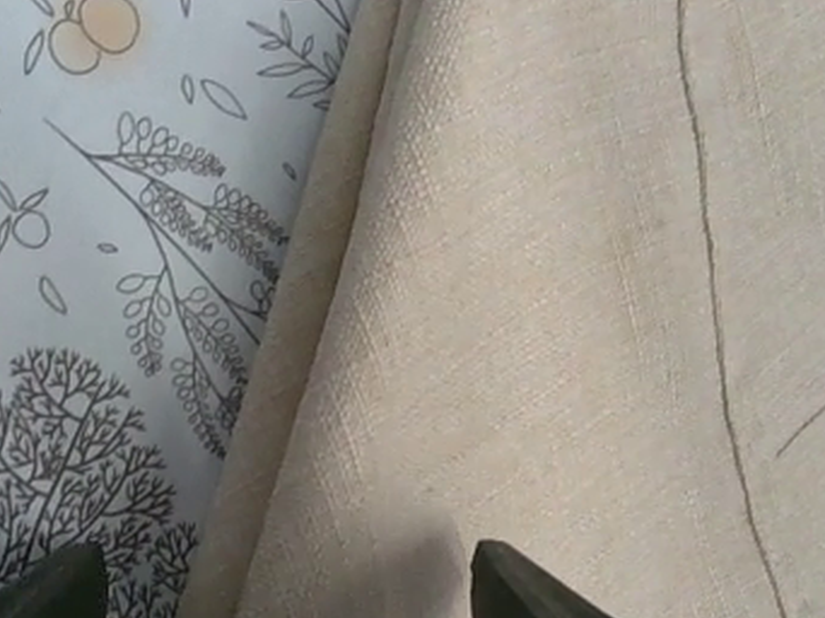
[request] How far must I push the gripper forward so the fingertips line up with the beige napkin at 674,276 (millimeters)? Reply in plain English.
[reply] Along the gripper's pointing direction, the beige napkin at 674,276 lies ahead of the fingertips by 58 millimeters.
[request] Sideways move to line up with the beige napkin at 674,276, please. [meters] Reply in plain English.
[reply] Compared with the fingertips, the beige napkin at 674,276 sits off to the side by 0.073 meters right.
